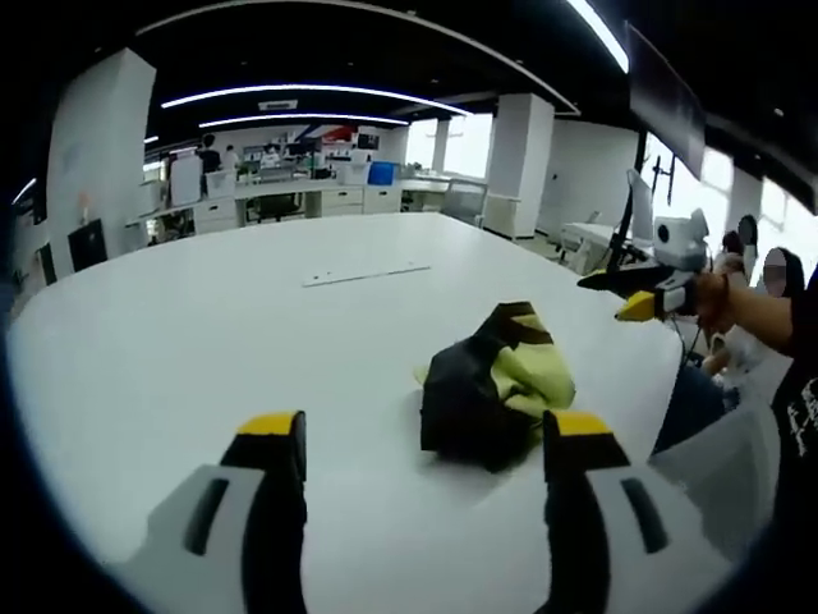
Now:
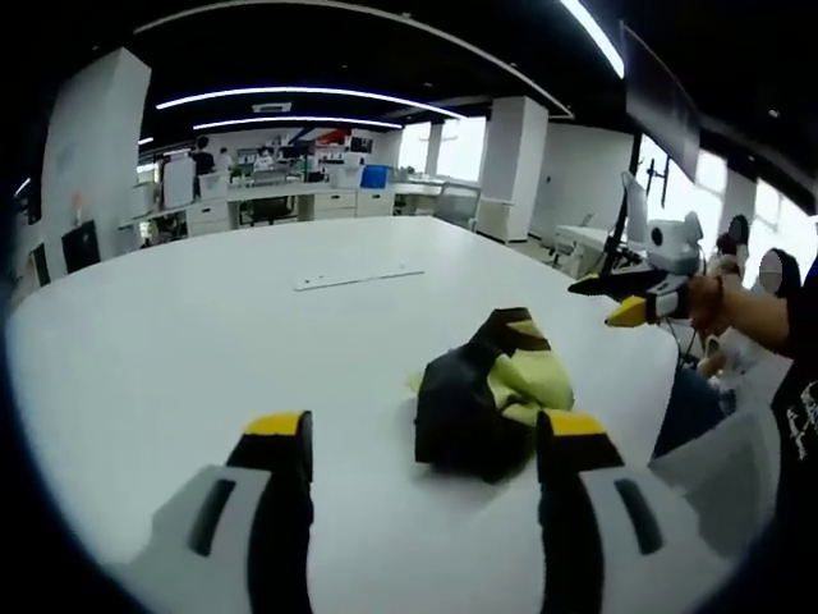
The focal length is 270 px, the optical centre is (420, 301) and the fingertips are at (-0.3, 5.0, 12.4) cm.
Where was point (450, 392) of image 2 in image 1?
[454, 385]
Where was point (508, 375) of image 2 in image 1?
[511, 367]
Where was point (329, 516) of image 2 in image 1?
[334, 506]
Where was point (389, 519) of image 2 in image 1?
[393, 508]
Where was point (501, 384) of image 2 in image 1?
[504, 375]
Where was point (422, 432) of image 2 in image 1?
[427, 424]
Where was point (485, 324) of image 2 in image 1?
[489, 317]
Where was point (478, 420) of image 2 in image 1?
[481, 412]
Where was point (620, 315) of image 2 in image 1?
[629, 309]
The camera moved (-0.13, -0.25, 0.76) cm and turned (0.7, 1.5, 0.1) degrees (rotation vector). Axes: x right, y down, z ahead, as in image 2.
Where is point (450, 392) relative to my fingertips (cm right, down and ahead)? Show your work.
Same point in image 1: (454, 385)
Lens distortion: small
Without the rotation = (454, 385) rotated by (-0.7, -1.5, -0.1) degrees = (447, 388)
Disparity in y = 388 - 392 = -4 px, too small to triangulate
Depth by eye ≈ 20.8 cm
Right of the camera ≈ 2.4 cm
Down from the camera ≈ 7.3 cm
Offset = (right, down, depth) - fingertips = (2.4, 7.3, 20.8) - (-0.3, 5.0, 12.4) = (2.7, 2.3, 8.4) cm
Would closing now pinch that exact spot? no
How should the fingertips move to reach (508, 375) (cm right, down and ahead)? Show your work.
Same point in image 1: (511, 367)
Lens distortion: small
Without the rotation = (511, 367) rotated by (-0.7, -1.5, -0.1) degrees = (504, 370)
Disparity in y = 370 - 375 = -5 px, too small to triangulate
Depth by eye ≈ 23.9 cm
Right of the camera ≈ 8.2 cm
Down from the camera ≈ 7.0 cm
Offset = (right, down, depth) - fingertips = (8.2, 7.0, 23.9) - (-0.3, 5.0, 12.4) = (8.5, 2.0, 11.5) cm
Would closing now pinch that exact spot? no
